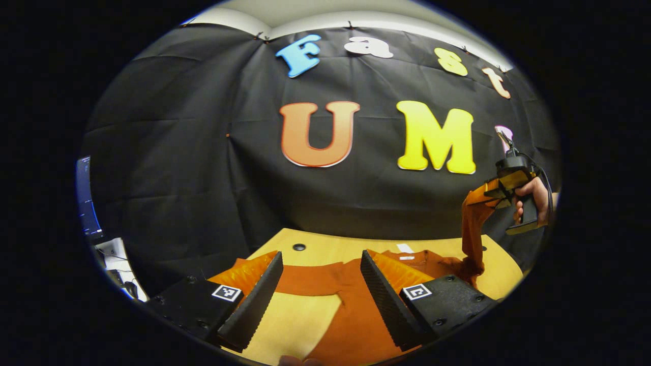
(1) the depth at the garment at column 351, row 295? No need to be exact.
Solution: ~12 in
(2) The surface at column 306, row 182 is how far from the camera? No need to be exact.
Solution: ~23 in
(3) Checking: how far is the surface at column 338, row 308 from my camera right now? No need to be exact.
Solution: ~10 in
(4) From the camera, how far is the surface at column 352, row 111? No need to be exact.
Solution: ~21 in
(5) How much distance separates the camera from the surface at column 247, row 110? No need to be exact.
Solution: ~23 in
